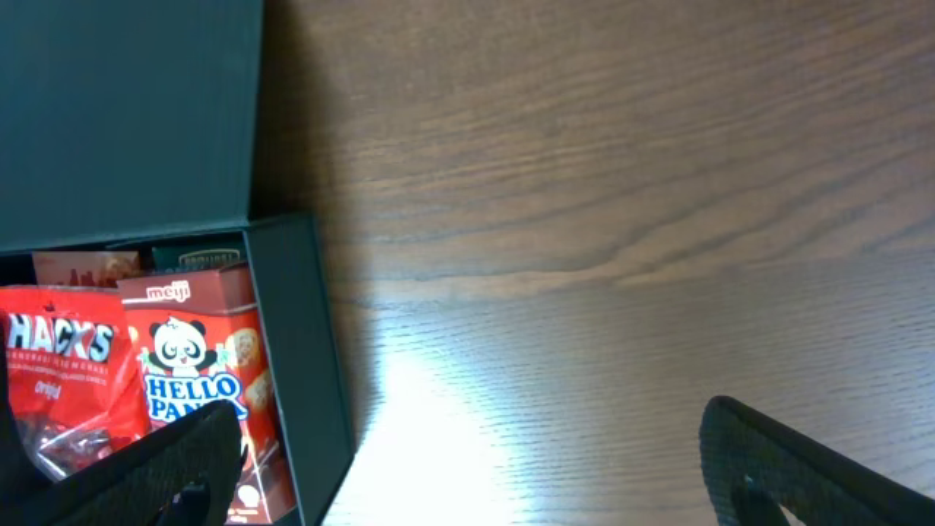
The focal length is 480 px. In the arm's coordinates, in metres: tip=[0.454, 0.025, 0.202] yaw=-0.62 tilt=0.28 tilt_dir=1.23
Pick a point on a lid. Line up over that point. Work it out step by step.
Lid: at (132, 73)
Going straight down, the gripper lands at: (491, 261)
Error right in the image ≈ -0.199 m
Error up in the image ≈ 0.110 m
Image right, in the arm's axes = (cos(yaw), sin(yaw)) = (cos(-0.62), sin(-0.62)) = (0.814, -0.581)
Image up, in the arm's axes = (-sin(yaw), cos(yaw)) = (0.581, 0.814)
Move = error right × image right + error up × image up = -0.199 × (0.814, -0.581) + 0.110 × (0.581, 0.814) = (-0.098, 0.205) m
Goal = tip + move = (0.454, 0.025) + (-0.098, 0.205) = (0.356, 0.230) m
Length of the move = √((-0.098)² + 0.205²) = 0.227 m
Lined up before moving (within 0.02 m)? 0.227 ≥ 0.02, so no
